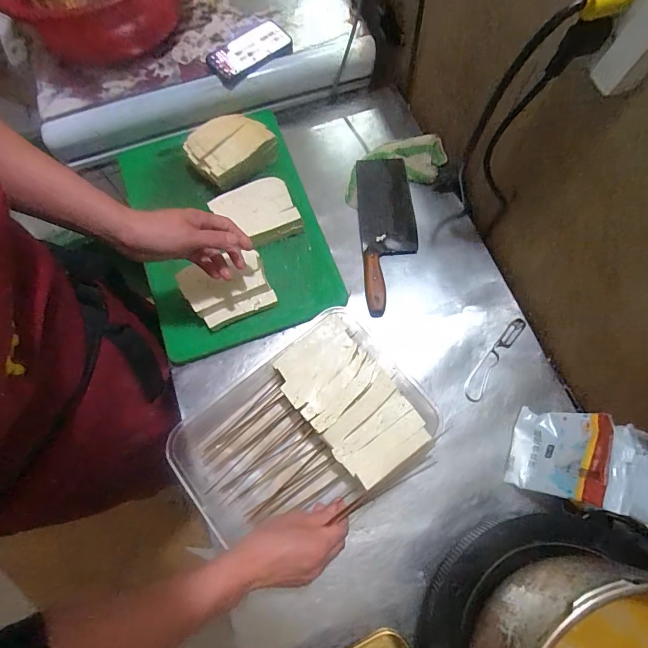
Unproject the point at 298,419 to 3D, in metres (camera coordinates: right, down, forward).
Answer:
(-0.042, 0.157, 0.632)

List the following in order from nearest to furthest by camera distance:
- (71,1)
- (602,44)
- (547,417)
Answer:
(602,44), (547,417), (71,1)

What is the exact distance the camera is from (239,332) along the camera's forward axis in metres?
0.69

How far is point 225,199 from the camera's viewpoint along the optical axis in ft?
2.30

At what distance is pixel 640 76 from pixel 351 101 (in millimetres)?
604

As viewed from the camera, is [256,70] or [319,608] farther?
[256,70]

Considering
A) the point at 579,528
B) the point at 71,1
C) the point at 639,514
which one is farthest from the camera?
the point at 71,1

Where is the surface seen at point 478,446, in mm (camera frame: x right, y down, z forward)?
(251, 198, 623)

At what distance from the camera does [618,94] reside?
40.9 centimetres

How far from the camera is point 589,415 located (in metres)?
0.55

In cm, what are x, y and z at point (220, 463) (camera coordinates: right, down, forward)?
(-16.6, 22.4, 61.8)

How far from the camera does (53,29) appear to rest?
694 mm

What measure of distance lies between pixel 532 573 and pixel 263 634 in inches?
15.38

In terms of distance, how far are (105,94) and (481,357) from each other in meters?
0.85

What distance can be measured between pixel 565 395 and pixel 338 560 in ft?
1.48

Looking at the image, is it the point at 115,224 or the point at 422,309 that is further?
the point at 422,309

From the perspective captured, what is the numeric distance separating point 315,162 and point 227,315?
39.9cm

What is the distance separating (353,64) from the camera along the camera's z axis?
0.81 metres

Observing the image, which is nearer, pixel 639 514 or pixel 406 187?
pixel 639 514

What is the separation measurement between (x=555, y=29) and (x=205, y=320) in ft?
1.88

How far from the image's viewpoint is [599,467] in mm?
513

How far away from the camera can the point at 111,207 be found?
43.9 centimetres

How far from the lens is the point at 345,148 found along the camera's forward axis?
0.83 metres
